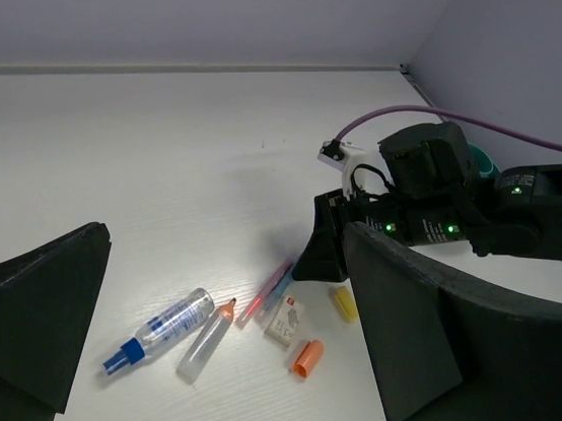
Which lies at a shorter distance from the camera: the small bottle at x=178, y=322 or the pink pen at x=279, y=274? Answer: The small bottle
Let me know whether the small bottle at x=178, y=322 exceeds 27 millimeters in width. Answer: Yes
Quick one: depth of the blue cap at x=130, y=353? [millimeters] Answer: About 385 millimeters
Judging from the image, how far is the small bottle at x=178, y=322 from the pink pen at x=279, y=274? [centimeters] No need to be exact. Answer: About 15 centimeters
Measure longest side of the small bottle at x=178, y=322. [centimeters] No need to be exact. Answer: About 13 centimeters
